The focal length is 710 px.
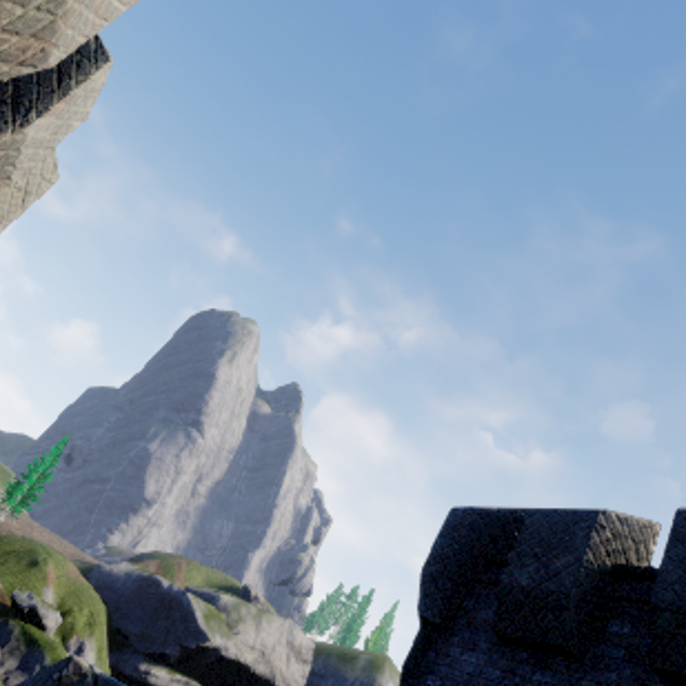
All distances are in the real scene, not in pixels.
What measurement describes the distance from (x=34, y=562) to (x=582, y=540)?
66955 mm

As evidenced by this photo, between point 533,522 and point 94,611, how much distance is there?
67726mm

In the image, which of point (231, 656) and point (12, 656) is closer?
point (12, 656)

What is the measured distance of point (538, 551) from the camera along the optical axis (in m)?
9.78

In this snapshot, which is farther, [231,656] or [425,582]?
[231,656]

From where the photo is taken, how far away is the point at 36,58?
18.0ft

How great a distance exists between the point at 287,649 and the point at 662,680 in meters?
80.7

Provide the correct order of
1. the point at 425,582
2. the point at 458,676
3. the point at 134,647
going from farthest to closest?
1. the point at 134,647
2. the point at 425,582
3. the point at 458,676

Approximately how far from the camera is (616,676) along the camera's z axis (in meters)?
8.23

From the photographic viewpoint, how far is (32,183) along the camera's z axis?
9.66m

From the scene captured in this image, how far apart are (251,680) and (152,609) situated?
43.1ft

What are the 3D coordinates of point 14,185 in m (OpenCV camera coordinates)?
(-4.11, -2.07, 9.47)

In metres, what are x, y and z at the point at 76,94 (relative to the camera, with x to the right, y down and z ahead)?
(-2.53, -2.45, 7.03)

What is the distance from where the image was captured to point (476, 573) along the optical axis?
445 inches

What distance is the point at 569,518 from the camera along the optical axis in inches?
382

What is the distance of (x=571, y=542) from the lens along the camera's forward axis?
938 centimetres

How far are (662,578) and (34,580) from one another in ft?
219

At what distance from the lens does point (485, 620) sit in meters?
10.6

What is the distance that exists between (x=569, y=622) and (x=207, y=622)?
71.4 meters

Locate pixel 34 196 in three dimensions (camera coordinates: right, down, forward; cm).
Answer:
(-398, -199, 977)

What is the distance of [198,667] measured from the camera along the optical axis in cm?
7500

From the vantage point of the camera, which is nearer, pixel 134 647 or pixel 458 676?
pixel 458 676

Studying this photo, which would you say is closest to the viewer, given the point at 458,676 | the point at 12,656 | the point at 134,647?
the point at 458,676
